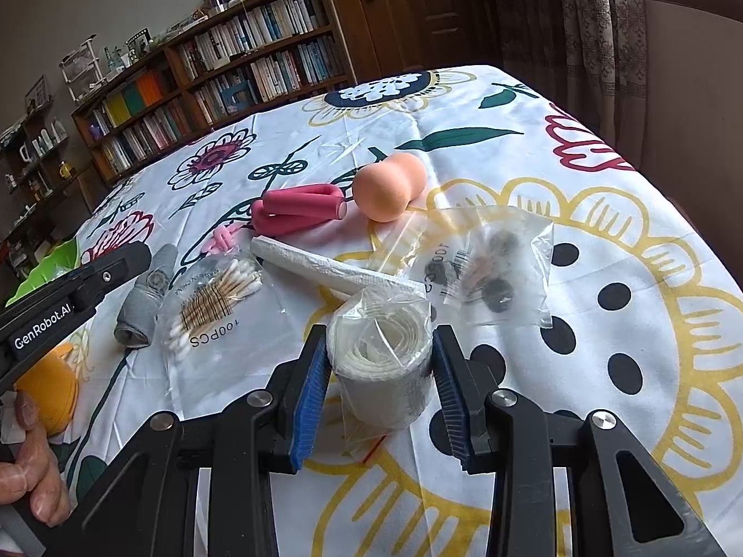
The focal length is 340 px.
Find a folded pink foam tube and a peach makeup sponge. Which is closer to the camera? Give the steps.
Folded pink foam tube: pixel (293, 209), depth ≈ 22.7 cm
Peach makeup sponge: pixel (389, 187), depth ≈ 20.4 cm
Compare the depths: 20.4 < 22.7
Closer: peach makeup sponge
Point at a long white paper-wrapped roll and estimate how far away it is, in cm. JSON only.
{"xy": [327, 268], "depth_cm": 18.2}
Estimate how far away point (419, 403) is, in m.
0.116
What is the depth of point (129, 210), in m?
0.394
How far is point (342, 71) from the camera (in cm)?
145.3
